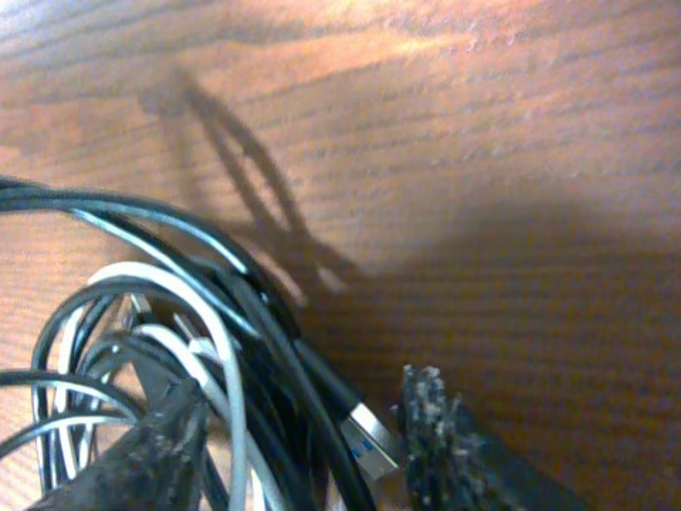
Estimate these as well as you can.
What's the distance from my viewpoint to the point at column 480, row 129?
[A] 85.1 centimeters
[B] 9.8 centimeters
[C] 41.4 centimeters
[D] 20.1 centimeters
[B]
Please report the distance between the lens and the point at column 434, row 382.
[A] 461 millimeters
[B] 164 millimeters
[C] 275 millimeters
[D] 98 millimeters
[D]
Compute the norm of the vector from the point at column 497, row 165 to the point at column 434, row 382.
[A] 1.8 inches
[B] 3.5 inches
[A]
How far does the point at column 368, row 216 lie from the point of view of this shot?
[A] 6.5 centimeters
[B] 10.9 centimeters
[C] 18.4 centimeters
[B]
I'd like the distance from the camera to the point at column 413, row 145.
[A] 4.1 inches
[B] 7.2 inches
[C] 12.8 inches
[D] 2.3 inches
[A]
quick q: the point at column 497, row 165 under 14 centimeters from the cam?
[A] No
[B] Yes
[B]
